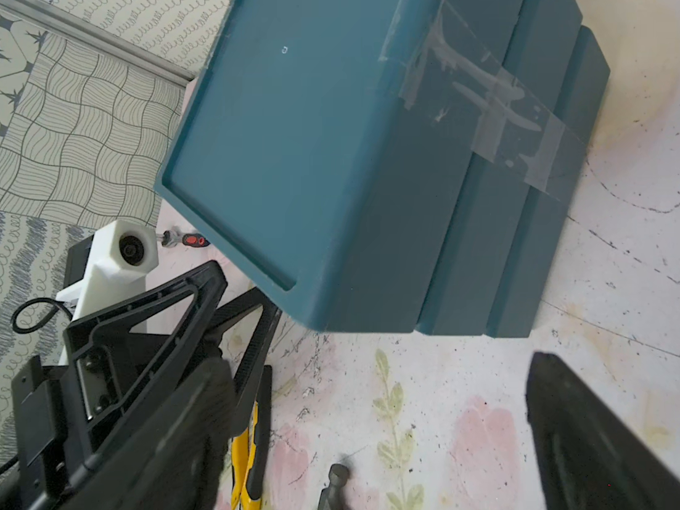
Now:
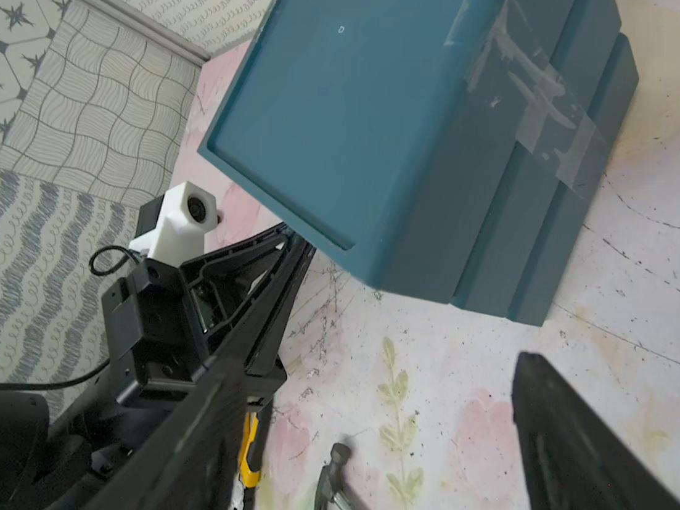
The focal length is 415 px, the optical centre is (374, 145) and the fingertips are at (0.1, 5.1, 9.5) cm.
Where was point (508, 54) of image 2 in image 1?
[451, 64]
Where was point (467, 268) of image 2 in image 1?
[432, 288]
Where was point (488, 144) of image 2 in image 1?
[439, 159]
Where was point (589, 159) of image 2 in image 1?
[563, 155]
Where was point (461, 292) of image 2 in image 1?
[426, 316]
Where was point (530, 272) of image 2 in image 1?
[509, 277]
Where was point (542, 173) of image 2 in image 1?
[509, 180]
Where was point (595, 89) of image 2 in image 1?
[560, 87]
